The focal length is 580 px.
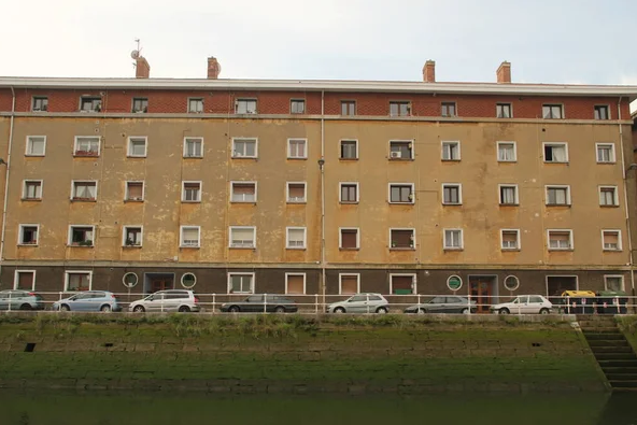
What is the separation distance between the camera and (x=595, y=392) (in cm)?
2441

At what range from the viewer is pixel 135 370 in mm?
24621

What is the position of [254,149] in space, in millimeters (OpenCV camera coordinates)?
(-4046, -4012, 36551)

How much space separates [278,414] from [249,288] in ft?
48.8

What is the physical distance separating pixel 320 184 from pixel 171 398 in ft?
55.7

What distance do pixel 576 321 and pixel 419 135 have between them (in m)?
14.9

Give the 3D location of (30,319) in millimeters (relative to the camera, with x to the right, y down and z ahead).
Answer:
(-13049, 4829, 26181)

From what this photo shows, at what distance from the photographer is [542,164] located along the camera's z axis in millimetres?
36556

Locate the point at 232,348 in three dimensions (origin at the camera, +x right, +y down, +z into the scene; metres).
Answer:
(-3.74, 5.93, 25.28)

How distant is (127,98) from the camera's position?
36868 millimetres

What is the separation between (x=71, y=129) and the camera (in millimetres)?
36384

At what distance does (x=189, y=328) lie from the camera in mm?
25552

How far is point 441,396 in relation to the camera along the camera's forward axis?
23.7 m

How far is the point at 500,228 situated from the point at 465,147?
5.53m

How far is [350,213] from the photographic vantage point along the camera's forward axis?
3566 cm

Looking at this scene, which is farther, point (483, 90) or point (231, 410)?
point (483, 90)

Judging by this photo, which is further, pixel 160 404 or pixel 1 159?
pixel 1 159

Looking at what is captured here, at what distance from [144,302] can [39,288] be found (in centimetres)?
890

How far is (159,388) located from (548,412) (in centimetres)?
1535

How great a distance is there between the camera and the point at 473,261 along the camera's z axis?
35.3 m
